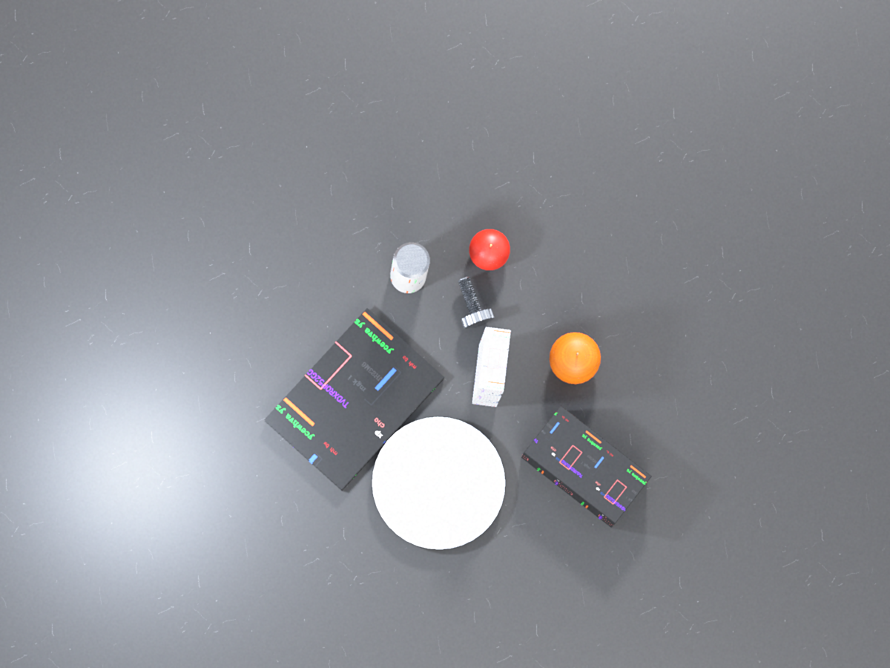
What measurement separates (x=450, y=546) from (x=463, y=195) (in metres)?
0.528

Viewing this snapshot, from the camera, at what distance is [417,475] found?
4981 millimetres

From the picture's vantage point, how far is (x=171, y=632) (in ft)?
16.177

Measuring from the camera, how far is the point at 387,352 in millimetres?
4995

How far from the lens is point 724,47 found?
5111 millimetres

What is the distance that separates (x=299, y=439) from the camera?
4968 mm

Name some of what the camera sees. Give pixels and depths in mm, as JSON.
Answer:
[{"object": "box", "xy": [491, 367], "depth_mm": 4850}, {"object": "bolt", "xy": [473, 306], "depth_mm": 5000}]

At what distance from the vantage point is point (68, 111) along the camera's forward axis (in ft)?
16.556

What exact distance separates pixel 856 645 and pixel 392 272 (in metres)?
0.875

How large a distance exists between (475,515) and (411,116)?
1.997ft

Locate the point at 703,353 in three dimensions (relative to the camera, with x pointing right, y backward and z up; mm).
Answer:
(384, -5035, -29)

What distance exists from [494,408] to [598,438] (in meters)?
0.168

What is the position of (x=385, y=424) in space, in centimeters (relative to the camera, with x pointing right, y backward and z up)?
(-8.8, -497.8, -13.4)

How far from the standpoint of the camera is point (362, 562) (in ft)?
16.274

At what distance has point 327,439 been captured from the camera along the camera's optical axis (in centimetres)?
497.0
